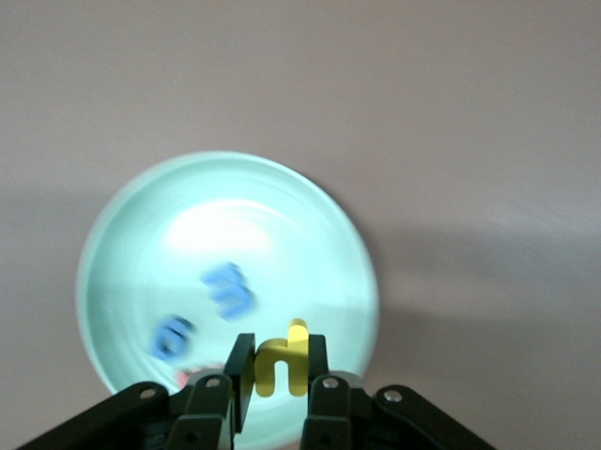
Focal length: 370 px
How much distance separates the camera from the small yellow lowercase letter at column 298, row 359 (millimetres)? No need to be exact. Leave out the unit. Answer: 148
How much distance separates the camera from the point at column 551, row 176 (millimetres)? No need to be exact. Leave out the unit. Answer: 250
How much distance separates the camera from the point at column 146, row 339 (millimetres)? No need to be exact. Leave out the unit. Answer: 265
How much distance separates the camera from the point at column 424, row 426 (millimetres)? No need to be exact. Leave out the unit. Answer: 97
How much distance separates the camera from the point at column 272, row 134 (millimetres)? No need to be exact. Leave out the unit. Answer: 263
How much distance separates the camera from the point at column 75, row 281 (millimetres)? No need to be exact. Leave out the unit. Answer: 276
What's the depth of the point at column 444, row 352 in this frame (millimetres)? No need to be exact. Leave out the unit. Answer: 256
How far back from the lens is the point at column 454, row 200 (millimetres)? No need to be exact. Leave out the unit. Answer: 255
